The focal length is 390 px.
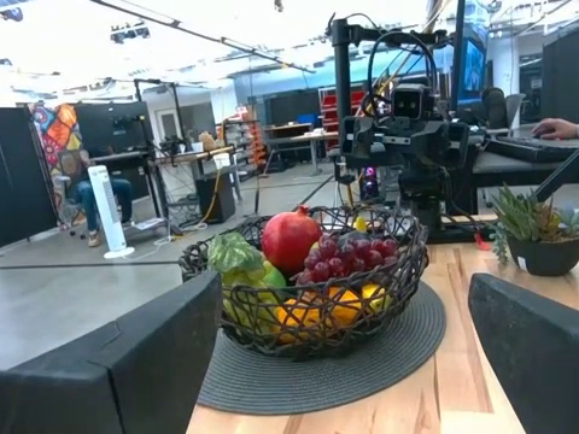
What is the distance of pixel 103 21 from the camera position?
4.278 metres

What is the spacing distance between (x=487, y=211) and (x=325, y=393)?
482 millimetres

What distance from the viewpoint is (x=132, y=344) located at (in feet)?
0.218

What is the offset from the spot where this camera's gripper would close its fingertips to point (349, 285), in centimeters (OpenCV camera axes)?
(3.6, 3.9, 22.9)

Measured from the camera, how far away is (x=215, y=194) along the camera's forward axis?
11.908ft

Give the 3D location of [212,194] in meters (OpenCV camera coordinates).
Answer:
(-0.707, -0.207, 3.689)

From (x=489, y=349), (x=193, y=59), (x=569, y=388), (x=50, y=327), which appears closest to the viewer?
(x=569, y=388)

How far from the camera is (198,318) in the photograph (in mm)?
89

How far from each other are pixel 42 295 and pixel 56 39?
3.005 meters

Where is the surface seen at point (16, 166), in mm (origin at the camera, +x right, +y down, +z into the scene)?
(-2706, -497, 4010)

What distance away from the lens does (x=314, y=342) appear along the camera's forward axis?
0.356 m

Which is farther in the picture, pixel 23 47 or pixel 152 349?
pixel 23 47

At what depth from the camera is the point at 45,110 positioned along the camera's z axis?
395.0cm

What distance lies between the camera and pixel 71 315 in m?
2.337

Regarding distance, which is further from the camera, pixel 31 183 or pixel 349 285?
pixel 31 183

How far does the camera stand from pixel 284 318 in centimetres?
35.5

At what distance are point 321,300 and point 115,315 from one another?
2.195 meters

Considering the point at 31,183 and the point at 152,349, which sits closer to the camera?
the point at 152,349

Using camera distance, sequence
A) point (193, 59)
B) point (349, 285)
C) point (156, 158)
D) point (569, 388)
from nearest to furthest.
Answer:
1. point (569, 388)
2. point (349, 285)
3. point (156, 158)
4. point (193, 59)

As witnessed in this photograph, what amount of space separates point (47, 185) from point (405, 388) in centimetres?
469.1

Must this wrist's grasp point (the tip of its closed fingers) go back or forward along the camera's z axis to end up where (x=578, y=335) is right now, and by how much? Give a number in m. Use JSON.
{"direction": "back", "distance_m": 0.043}

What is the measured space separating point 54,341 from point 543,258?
7.630ft

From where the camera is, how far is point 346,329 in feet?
1.142

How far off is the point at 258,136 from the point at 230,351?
13.629 feet

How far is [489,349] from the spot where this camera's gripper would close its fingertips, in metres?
0.038

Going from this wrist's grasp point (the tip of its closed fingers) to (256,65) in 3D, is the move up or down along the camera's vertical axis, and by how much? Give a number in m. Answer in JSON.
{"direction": "up", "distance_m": 1.776}

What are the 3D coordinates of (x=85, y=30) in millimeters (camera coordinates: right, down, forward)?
(-2180, -1993, 4289)
